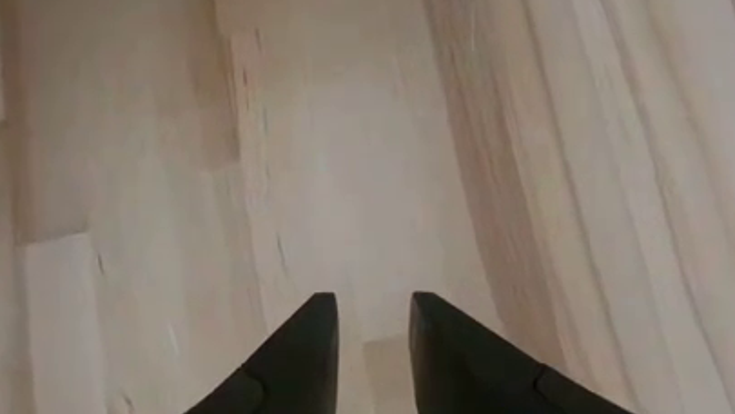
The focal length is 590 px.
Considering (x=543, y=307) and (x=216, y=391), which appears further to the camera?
(x=543, y=307)

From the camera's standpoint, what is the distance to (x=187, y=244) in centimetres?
30.8

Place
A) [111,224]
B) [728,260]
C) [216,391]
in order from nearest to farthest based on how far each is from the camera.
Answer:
1. [216,391]
2. [728,260]
3. [111,224]

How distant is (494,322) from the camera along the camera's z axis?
0.938 feet

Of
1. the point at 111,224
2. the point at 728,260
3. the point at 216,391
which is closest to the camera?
the point at 216,391

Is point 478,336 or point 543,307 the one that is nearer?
point 478,336

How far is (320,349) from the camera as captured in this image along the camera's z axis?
81 mm

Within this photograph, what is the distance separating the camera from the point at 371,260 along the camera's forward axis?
297mm

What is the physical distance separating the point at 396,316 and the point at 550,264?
7.8 cm

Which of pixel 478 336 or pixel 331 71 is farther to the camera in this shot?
pixel 331 71

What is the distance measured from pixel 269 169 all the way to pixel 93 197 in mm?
103

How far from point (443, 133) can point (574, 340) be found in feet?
0.39

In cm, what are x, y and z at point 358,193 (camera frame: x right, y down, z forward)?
(-0.5, -0.7, 30.4)

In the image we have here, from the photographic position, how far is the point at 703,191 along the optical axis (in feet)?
0.94

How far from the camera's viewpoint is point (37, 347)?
30.7cm

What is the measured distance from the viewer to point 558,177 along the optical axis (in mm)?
295

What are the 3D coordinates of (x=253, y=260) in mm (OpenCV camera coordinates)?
(-60, 28, 303)

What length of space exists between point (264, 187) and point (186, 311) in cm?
7.7

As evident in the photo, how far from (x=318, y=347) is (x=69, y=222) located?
0.29m

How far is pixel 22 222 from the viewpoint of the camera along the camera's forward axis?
0.32m

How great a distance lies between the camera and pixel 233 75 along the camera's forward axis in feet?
1.06

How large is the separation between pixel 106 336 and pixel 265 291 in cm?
9.2

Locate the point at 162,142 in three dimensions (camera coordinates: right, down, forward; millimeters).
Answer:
(-114, -36, 320)
